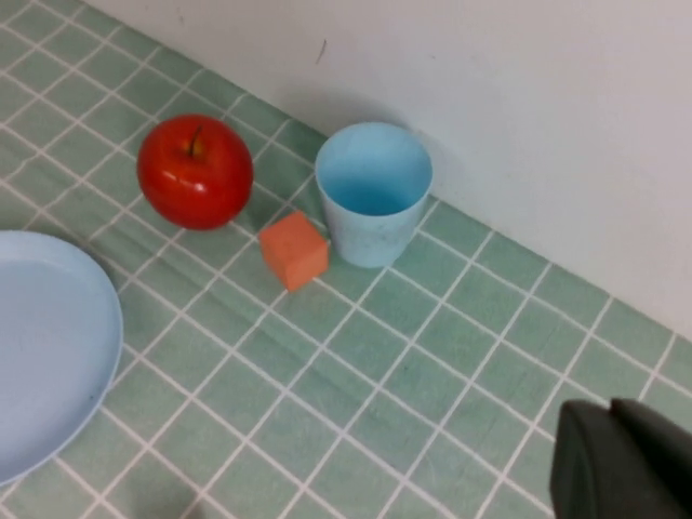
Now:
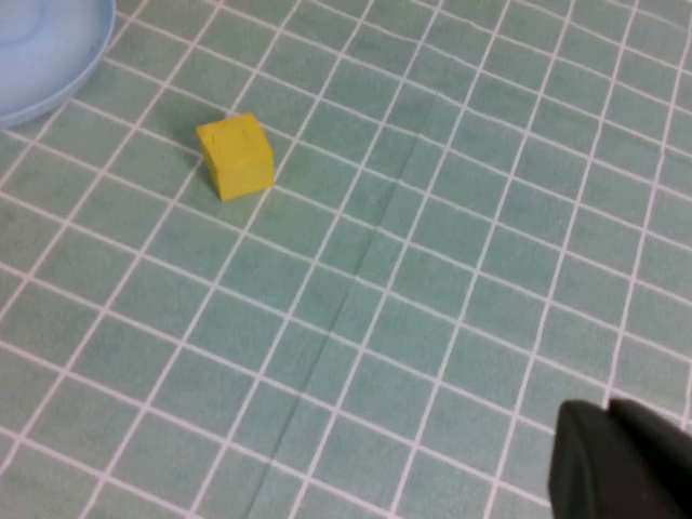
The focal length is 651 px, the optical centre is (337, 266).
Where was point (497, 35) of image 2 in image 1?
[536, 424]
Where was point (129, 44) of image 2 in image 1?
[128, 394]
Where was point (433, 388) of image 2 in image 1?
out of view
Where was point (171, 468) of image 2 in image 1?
out of view
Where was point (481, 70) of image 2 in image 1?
[506, 472]
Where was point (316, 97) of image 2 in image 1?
[303, 486]
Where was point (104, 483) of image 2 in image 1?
out of view
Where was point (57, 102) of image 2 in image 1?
[32, 468]
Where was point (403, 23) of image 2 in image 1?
[426, 395]
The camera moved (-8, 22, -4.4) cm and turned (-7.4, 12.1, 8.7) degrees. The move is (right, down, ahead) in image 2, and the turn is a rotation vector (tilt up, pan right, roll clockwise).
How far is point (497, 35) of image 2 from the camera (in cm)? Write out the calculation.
In image 1: (536, 424)
Lens distortion: small
With the camera's turn undone = (536, 424) rotated by (7.4, -12.1, -8.7) degrees = (405, 313)
Disparity in y = 313 - 35 = 278 px
Pixels from centre = 313 - 266 = 47 px
Depth = (focal length * move down - pixels from centre * move ahead) / disparity = (651 * 22 - 47 * (-4.4)) / 278 = (14322 - (-206.8)) / 278 = 14528.8 / 278 = 52.3 cm
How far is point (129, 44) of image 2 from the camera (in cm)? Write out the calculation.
In image 1: (128, 394)
Lens distortion: small
With the camera's turn undone = (128, 394) rotated by (7.4, -12.1, -8.7) degrees = (-13, 359)
Disparity in y = 359 - 44 = 315 px
Pixels from centre = 359 - 266 = 93 px
Depth = (focal length * move down - pixels from centre * move ahead) / disparity = (651 * 22 - 93 * (-4.4)) / 315 = (14322 - (-409.2)) / 315 = 14731.2 / 315 = 46.8 cm
